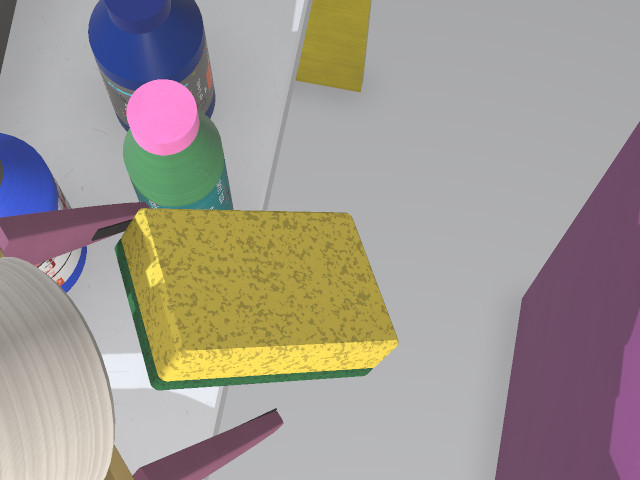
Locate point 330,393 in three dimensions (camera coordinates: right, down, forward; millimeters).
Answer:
(12, 174, 1394)

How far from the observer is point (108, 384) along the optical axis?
375 millimetres

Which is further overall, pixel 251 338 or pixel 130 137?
pixel 130 137

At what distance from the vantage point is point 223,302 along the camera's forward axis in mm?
442

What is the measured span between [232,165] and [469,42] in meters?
0.910

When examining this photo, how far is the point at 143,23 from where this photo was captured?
0.565 metres

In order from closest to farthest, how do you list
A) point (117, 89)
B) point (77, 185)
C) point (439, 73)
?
1. point (117, 89)
2. point (77, 185)
3. point (439, 73)

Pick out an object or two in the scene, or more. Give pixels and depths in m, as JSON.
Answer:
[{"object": "bottle", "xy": [174, 150], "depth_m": 0.528}]

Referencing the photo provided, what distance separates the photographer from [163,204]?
22.47 inches

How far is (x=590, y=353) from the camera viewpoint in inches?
37.24

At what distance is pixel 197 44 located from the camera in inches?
23.54

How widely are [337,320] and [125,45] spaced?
19.6 centimetres

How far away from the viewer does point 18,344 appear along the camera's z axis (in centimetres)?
35.9

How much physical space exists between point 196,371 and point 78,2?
334mm

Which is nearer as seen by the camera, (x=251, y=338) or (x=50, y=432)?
(x=50, y=432)

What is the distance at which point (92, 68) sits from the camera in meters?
0.687

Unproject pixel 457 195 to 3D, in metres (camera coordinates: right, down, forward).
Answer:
(0.164, -0.053, 1.466)

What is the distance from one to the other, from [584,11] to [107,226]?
1.200m
